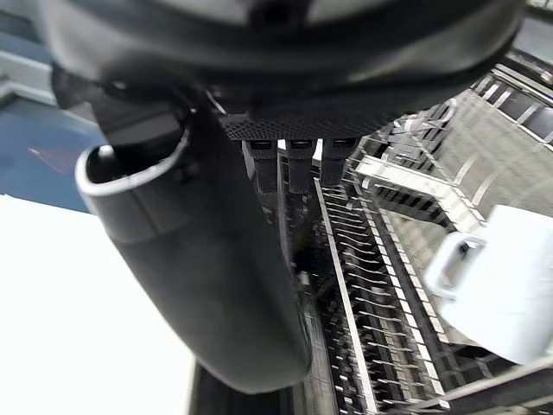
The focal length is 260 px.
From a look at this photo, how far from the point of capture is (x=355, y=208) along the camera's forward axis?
1.879 ft

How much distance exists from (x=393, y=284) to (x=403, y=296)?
24mm

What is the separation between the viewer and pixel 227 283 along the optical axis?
0.06 metres

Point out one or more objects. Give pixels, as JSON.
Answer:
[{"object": "white cup", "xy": [510, 286]}]

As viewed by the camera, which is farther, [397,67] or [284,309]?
[284,309]

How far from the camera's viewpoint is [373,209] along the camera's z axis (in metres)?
0.59

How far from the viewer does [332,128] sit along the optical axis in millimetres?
79

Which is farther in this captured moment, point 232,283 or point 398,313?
point 398,313

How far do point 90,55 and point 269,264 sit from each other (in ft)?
0.18

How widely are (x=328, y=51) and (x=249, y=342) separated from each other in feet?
0.23

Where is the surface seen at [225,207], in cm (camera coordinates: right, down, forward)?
(-1.2, -0.1, 5.8)

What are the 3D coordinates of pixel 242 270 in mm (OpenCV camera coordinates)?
(-9, 14, 63)

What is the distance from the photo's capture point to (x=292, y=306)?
0.08 meters

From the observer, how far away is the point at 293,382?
3.38 inches

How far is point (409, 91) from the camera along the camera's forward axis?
53mm

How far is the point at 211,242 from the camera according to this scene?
58mm

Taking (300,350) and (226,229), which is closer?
(226,229)

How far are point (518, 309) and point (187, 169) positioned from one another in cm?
24.1
